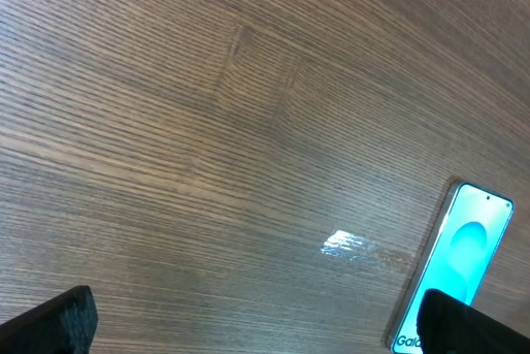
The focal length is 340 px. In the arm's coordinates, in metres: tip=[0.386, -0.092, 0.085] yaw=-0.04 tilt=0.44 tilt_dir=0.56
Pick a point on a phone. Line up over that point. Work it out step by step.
Phone: pixel (475, 212)
Where the gripper would land: (196, 211)
Offset right in the picture ~ 0.214 m
Offset up in the picture ~ -0.019 m
Picture right, in the arm's axes = (cos(yaw), sin(yaw)) = (cos(-0.04), sin(-0.04)) = (0.999, -0.040)
Picture up, in the arm's axes = (-sin(yaw), cos(yaw)) = (0.040, 0.999)
Move = offset right * picture right + offset up * picture up = 0.214 * (0.999, -0.040) + (-0.019) * (0.040, 0.999) = (0.213, -0.028) m
Goal = tip + move = (0.386, -0.092) + (0.213, -0.028) = (0.599, -0.120) m
Length of the move = sqrt(0.213**2 + (-0.028)**2) = 0.215 m
Lined up before the move (within 0.02 m)? 0.215 >= 0.02, so no
